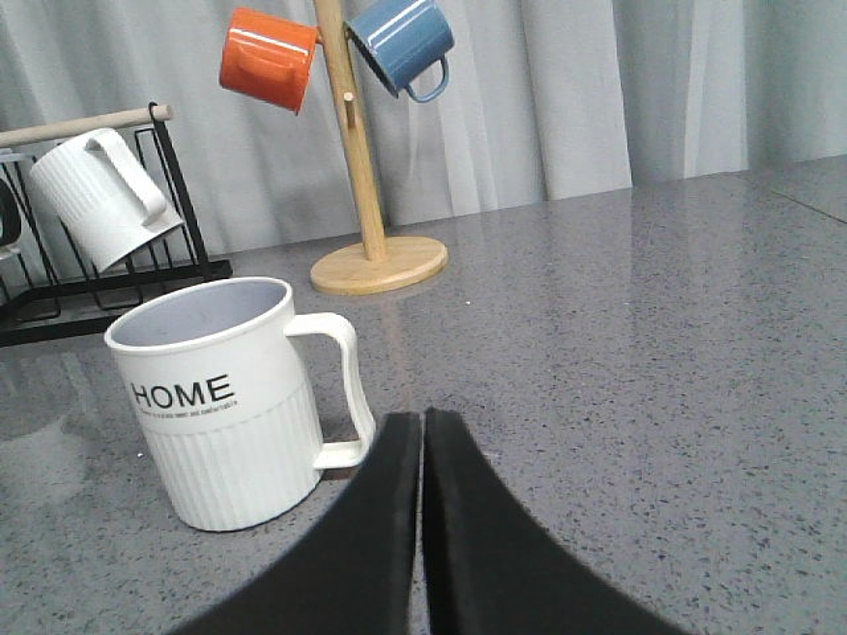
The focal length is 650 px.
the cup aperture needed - 10.0 centimetres.
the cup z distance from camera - 27.4 centimetres.
